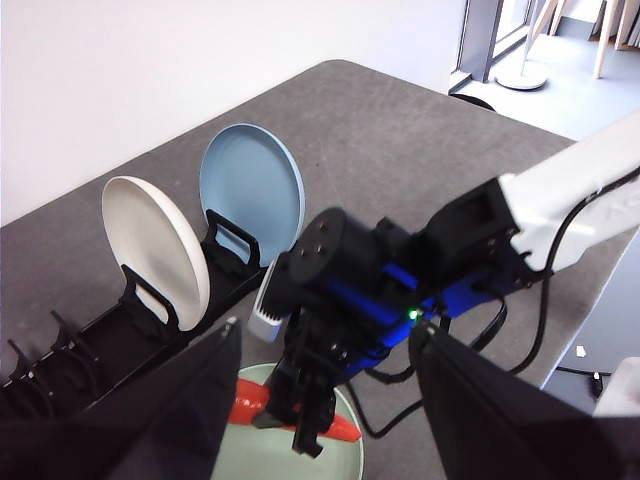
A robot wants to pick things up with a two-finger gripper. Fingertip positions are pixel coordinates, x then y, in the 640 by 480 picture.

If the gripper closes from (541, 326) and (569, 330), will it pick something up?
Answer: No

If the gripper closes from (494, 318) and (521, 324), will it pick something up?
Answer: No

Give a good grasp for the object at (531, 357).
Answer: [[533, 323], [554, 289]]

